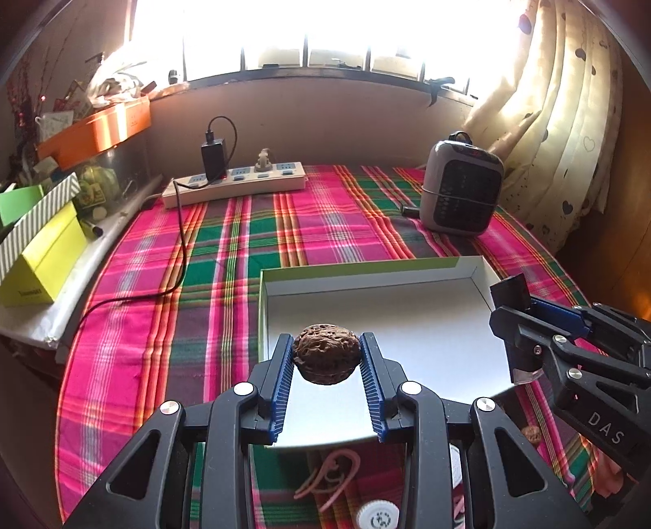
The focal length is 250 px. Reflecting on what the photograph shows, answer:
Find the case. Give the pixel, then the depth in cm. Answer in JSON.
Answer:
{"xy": [513, 293], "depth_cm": 11.7}

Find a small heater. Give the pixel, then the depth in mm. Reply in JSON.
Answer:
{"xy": [462, 189], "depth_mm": 280}

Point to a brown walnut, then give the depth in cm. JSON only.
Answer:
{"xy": [325, 358], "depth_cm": 10.2}

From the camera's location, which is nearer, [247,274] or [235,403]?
[235,403]

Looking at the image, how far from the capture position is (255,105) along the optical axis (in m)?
0.44

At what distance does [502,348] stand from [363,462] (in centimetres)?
17.4

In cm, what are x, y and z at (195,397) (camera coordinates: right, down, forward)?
(-10.2, 9.5, 16.2)

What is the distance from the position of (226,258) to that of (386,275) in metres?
0.18

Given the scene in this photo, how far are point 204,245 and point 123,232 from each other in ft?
0.69

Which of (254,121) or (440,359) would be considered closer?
(440,359)

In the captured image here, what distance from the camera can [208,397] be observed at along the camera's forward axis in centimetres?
16.4

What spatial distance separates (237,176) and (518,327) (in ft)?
1.38

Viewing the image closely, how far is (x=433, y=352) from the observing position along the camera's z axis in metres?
0.20

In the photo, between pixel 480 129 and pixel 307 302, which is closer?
pixel 307 302

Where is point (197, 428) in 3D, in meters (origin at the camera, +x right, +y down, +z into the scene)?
(-0.041, 0.049, 0.062)

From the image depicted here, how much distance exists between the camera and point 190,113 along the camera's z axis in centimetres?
41.6

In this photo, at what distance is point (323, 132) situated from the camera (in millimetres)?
504

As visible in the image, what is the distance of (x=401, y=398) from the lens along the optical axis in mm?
73

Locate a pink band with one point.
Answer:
[329, 476]

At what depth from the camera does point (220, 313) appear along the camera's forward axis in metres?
0.22

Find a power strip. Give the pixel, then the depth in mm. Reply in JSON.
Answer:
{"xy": [236, 183], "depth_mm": 372}

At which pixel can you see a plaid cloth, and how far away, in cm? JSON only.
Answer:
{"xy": [243, 252], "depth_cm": 28.3}

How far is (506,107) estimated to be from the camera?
0.39 meters
